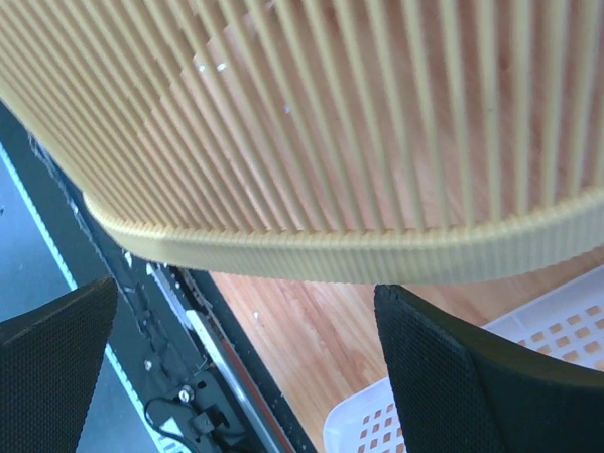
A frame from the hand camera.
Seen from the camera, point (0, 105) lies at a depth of 17.6 in.
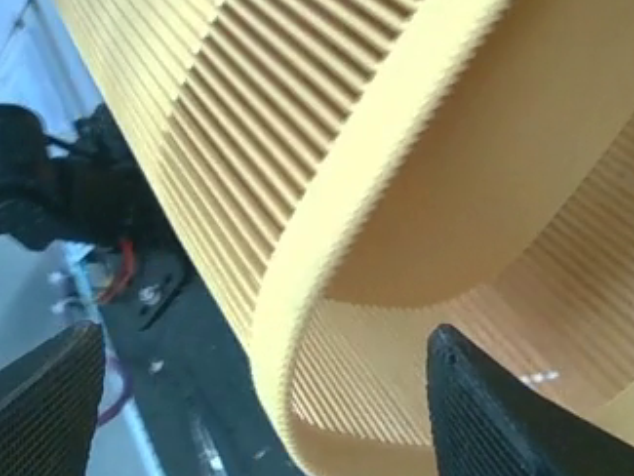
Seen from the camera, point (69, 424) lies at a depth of 4.9 in.
